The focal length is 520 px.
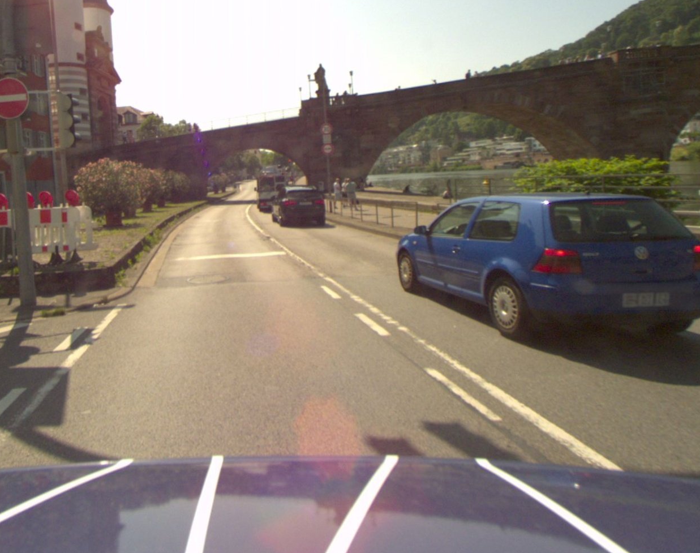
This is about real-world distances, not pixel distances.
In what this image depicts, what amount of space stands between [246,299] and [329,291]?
59.7 inches

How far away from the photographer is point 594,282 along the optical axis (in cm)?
479

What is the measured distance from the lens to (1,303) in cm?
735

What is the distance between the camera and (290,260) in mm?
13043

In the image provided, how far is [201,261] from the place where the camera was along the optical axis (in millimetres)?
12337

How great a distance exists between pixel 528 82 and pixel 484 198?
37646mm

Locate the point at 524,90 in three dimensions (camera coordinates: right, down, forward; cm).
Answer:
(1563, -1767, 5213)

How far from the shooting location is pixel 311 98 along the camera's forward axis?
1956 inches

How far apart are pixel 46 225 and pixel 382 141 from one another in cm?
4543

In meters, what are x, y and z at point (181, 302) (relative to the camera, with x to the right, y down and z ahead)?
(-2.69, 0.44, 7.93)

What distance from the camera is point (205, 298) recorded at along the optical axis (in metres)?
8.49

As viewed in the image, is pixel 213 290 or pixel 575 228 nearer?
pixel 575 228

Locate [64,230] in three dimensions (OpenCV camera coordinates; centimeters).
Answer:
(-518, -76, 844)

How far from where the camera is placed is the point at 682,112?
5450 cm

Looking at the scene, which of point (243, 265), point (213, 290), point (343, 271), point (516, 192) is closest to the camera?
point (213, 290)

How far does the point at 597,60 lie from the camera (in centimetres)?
5241

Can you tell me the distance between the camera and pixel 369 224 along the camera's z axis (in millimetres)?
21539

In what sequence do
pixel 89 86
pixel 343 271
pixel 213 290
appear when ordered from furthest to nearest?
pixel 89 86, pixel 343 271, pixel 213 290

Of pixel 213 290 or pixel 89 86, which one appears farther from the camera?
pixel 89 86

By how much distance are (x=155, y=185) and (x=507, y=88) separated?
119 ft

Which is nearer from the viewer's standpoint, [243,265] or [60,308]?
[60,308]

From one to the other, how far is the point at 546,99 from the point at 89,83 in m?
44.6

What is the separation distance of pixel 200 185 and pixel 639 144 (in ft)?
134
